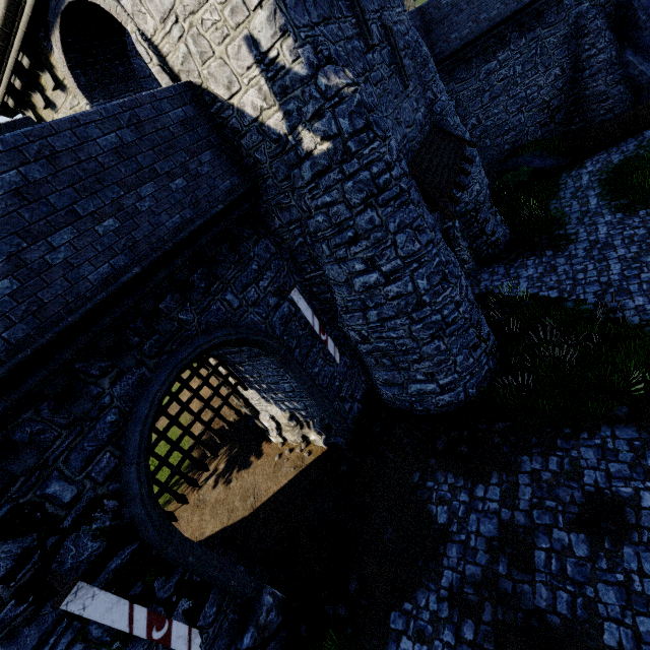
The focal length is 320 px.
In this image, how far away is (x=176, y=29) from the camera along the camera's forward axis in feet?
23.0

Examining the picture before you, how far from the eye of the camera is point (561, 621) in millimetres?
5930

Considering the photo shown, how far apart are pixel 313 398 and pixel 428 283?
191 inches

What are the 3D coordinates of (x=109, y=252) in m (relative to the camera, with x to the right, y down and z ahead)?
(-3.84, -1.29, 5.78)

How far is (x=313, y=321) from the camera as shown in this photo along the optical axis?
366 inches

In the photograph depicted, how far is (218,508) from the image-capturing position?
1268 cm

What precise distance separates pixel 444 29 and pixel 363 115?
15.6m

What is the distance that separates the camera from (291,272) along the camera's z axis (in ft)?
33.7

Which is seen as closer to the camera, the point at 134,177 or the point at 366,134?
the point at 134,177

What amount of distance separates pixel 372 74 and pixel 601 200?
1241 cm

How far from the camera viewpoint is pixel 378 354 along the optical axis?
1045cm

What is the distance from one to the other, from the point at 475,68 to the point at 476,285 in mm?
13431

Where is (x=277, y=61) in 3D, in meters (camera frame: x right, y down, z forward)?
(-0.97, -5.41, 6.67)

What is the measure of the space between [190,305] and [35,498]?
4.17 metres

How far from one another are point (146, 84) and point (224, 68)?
25.0 feet

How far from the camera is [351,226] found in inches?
323

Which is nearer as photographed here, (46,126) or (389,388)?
(46,126)

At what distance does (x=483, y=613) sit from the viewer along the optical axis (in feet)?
21.4

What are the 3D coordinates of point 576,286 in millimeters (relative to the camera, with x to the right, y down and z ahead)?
(8919, -1351, 11531)

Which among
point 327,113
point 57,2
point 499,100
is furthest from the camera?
point 499,100

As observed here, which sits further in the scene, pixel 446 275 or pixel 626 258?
pixel 626 258

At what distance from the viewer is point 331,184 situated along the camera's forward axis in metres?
7.77

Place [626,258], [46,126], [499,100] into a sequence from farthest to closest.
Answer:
[499,100]
[626,258]
[46,126]
